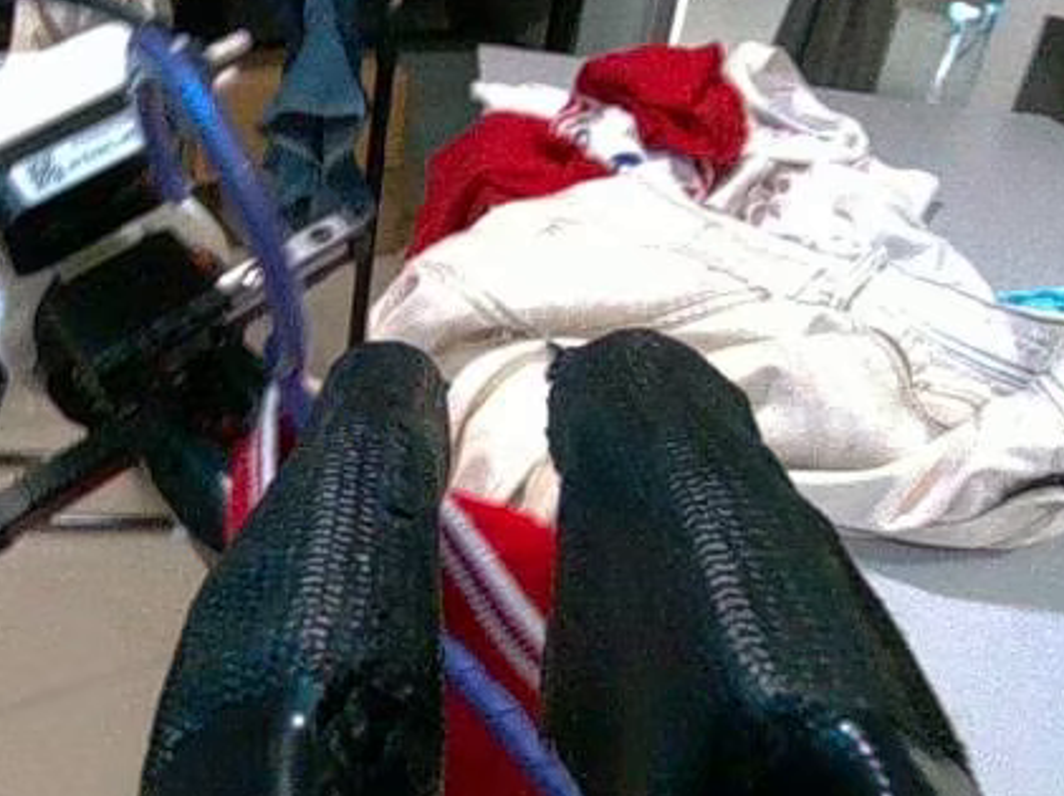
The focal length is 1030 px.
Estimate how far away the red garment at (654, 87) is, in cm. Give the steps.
Real size: about 13.7 cm
Edges: (587, 65), (743, 116)
Apparent size = sqrt((743 - 587)^2 + (116 - 65)^2) = 164 px
Distance = focal length * real size / apparent size = 1030 * 13.7 / 164 = 86.0 cm
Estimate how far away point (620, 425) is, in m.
0.079
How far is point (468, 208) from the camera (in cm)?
82.0
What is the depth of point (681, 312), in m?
0.524
